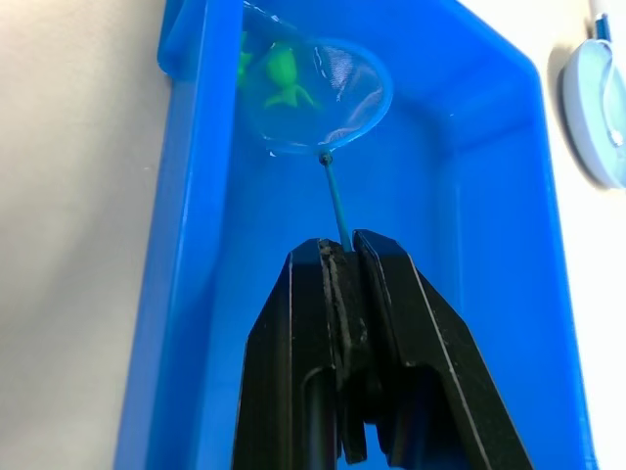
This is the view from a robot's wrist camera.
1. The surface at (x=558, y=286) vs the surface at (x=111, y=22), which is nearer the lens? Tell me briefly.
The surface at (x=111, y=22), by the look of it.
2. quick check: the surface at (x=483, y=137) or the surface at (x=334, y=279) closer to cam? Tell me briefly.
That would be the surface at (x=334, y=279).
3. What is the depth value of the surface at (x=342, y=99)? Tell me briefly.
I'd say 173 mm.
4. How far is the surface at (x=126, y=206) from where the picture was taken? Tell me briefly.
155 mm or so.
